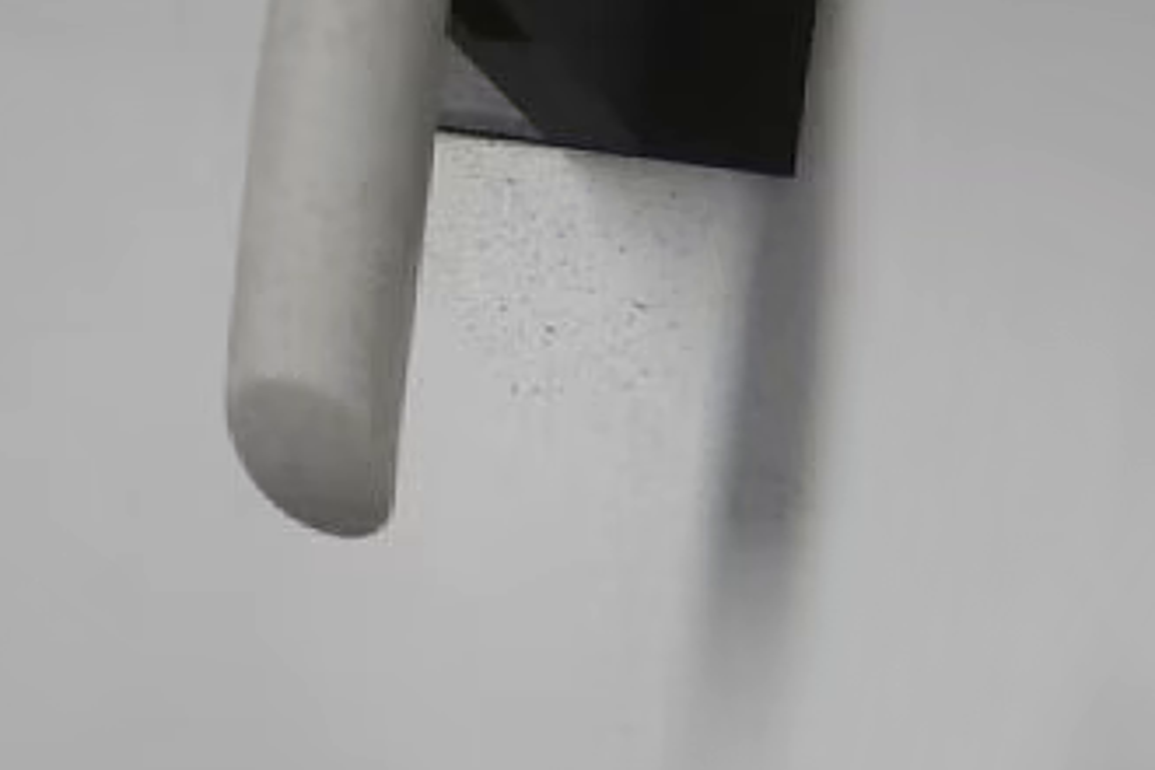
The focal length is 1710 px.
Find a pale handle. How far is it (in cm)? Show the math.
Pixel: (337, 180)
Opposite edges: (248, 174), (428, 195)
Apparent size = √((428 - 248)² + (195 - 174)²) = 181 px
Real size ≈ 2.1 cm
Distance from the camera = focal length · real size / apparent size = 1710 · 2.1 / 181 = 19.8 cm
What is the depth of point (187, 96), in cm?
34.7
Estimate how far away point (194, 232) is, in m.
0.35
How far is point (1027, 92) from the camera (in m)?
0.34
